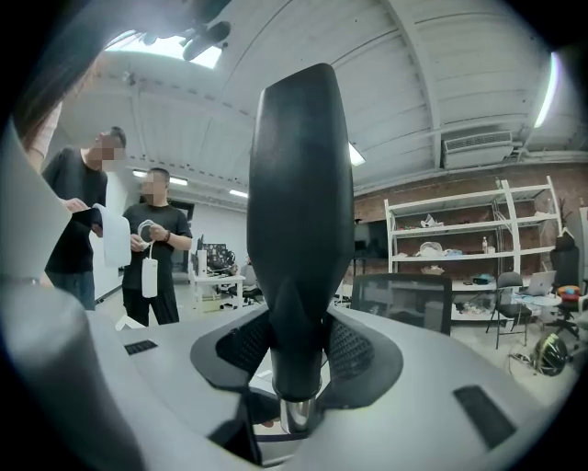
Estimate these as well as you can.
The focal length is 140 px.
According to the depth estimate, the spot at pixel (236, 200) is 16ft from the camera.
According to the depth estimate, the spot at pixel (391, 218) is 8ft from the camera.
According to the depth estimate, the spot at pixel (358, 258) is 9ft from the camera.
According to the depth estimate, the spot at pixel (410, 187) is 8ft from the camera.
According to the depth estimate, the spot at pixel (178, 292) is 9ft from the camera.
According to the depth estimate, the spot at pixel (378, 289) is 2ft from the camera.
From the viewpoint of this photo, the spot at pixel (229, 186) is 12ft away.
